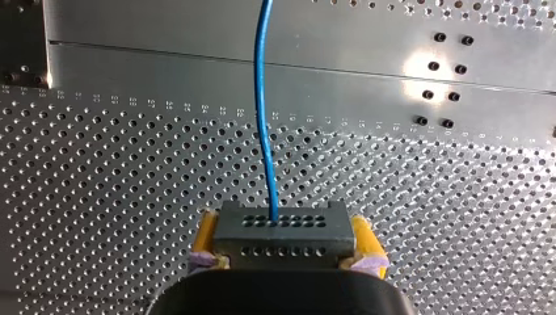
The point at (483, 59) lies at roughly 16.9 inches from the camera.
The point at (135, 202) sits 19.0 inches from the camera.
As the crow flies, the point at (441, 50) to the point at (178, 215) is 14.0 inches.
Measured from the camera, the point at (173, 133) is 17.8 inches away.
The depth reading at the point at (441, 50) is 16.8 inches.
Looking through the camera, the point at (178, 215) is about 19.1 inches away.
